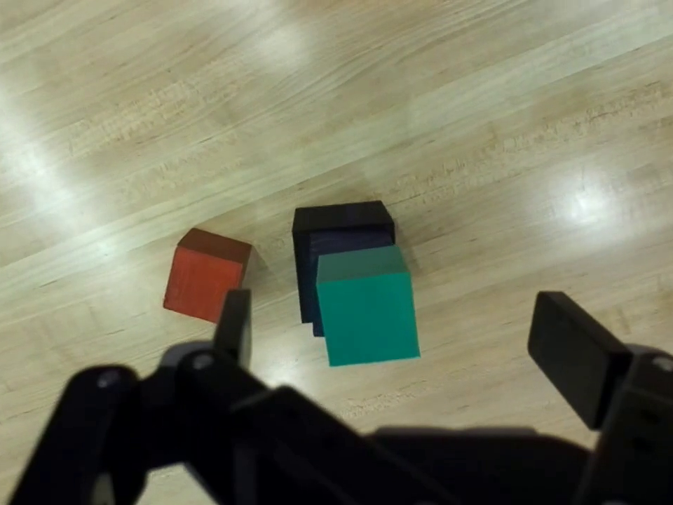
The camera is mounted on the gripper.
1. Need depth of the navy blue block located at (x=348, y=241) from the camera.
12.2 inches
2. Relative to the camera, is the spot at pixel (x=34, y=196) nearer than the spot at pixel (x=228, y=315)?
no
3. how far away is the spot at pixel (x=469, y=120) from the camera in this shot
14.9 inches
